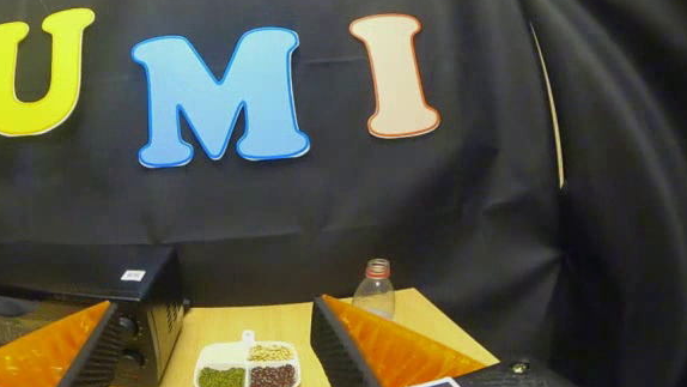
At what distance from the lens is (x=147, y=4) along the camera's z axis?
0.66 m

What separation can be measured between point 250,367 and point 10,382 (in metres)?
0.54

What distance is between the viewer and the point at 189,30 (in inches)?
27.37

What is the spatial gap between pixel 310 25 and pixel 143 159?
49.5 centimetres

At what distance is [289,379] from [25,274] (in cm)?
44.0

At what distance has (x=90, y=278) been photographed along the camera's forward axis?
46.1 centimetres

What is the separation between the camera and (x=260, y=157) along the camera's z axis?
29.92 inches

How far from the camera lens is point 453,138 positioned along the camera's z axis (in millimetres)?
886

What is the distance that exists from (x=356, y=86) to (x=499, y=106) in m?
0.40

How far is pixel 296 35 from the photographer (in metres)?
0.76

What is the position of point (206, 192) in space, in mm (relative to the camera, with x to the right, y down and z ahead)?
(-276, 0, 740)

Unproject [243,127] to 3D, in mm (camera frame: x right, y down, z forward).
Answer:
(-201, -152, 747)

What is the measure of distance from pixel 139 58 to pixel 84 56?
0.439ft

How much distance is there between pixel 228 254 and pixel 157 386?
36.6cm

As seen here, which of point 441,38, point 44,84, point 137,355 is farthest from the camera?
point 441,38

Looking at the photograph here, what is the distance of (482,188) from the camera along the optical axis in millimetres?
919

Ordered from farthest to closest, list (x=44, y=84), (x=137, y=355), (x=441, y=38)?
1. (x=441, y=38)
2. (x=44, y=84)
3. (x=137, y=355)

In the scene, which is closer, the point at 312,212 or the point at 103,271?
the point at 103,271

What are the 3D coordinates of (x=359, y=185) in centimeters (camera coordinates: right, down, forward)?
(3.5, -2.0, 82.9)

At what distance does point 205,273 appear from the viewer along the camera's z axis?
2.480 ft

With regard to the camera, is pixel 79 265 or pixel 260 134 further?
pixel 260 134

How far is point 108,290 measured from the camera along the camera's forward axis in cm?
42.7

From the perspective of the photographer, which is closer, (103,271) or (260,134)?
(103,271)
